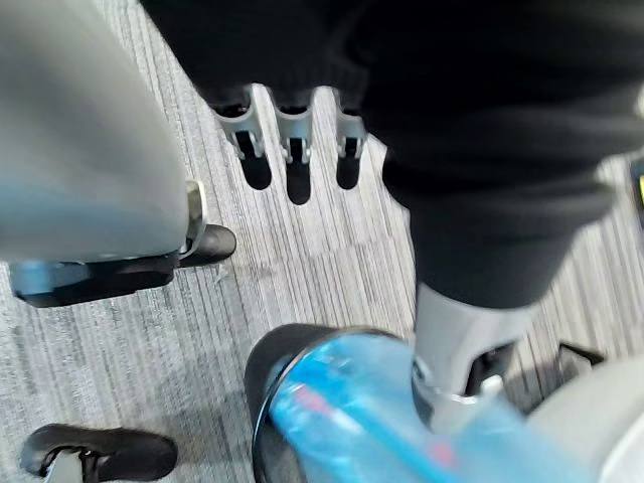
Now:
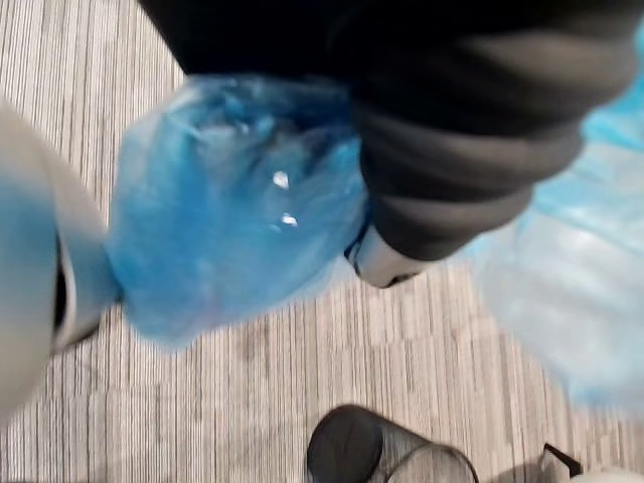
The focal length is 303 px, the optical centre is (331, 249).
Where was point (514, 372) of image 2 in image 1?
hidden
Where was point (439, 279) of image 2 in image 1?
hidden
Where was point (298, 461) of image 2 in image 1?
[234, 399]
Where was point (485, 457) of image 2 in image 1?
hidden
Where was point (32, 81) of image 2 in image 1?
out of view
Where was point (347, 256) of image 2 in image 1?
moved
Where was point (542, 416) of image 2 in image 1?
[553, 313]
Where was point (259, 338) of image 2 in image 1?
hidden
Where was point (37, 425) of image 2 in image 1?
out of view
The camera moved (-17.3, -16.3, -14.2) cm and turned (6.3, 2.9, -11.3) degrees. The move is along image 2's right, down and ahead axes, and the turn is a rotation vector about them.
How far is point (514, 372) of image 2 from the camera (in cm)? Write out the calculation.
In image 1: hidden, so can't triangulate
Estimated depth: about 97.9 cm
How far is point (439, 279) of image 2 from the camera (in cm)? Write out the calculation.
In image 1: hidden, so can't triangulate
Estimated depth: about 83.8 cm
